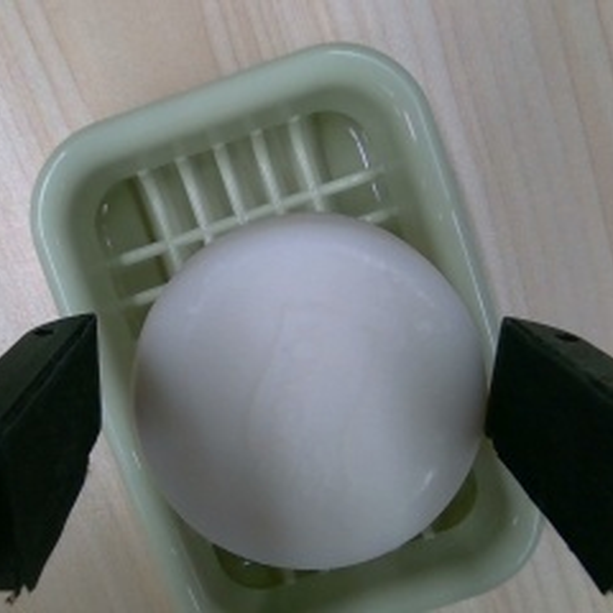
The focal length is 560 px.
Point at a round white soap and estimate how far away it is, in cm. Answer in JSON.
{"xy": [310, 366], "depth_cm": 9.5}
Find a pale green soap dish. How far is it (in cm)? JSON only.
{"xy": [305, 134], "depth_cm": 13.0}
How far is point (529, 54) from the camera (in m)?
0.140
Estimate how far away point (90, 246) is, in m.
0.118
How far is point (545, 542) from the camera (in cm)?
15.6
